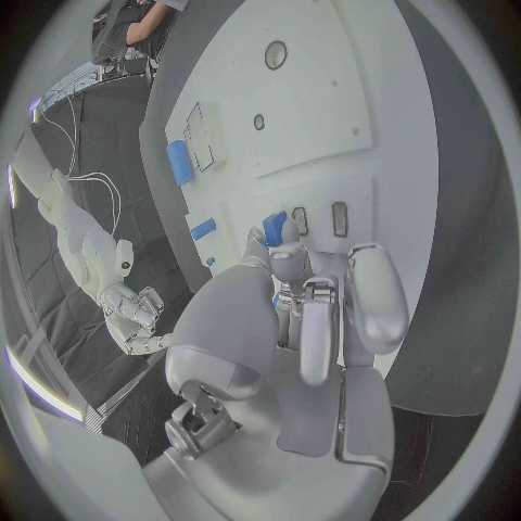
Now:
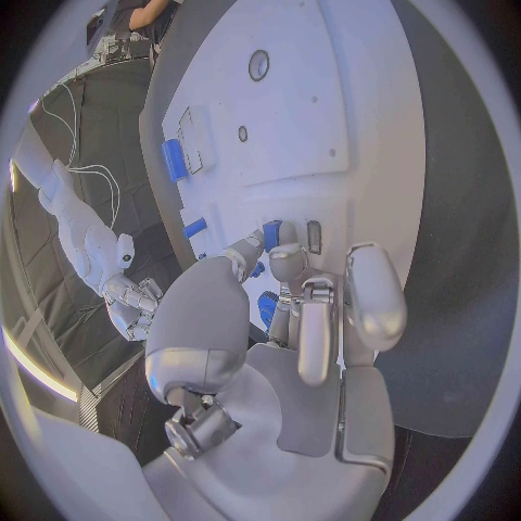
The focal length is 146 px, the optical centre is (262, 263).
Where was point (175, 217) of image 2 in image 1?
[179, 225]
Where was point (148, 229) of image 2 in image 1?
[150, 243]
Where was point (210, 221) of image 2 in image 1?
[219, 222]
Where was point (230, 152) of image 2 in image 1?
[244, 143]
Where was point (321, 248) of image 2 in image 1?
[348, 230]
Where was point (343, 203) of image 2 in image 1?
[368, 180]
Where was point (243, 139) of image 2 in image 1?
[260, 127]
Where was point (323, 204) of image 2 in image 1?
[348, 184]
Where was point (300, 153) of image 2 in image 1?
[322, 135]
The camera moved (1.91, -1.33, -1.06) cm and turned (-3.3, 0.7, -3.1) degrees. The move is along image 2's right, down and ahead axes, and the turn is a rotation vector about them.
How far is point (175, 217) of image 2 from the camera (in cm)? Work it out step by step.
In image 1: (179, 225)
Lens distortion: too large to triangulate
Depth ~ 40.1 cm
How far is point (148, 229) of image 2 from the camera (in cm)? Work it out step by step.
In image 1: (150, 243)
Lens distortion: too large to triangulate
Depth ~ 80.5 cm
